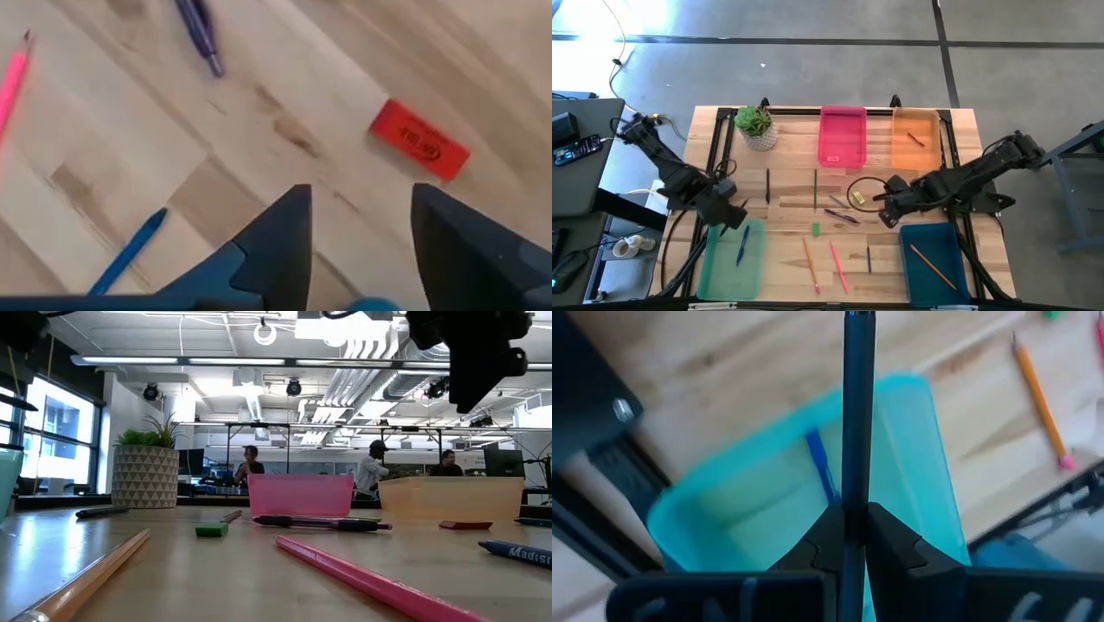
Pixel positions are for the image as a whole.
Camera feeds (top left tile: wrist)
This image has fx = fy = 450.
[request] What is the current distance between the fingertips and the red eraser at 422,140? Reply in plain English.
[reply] The gap is 5.0 inches.
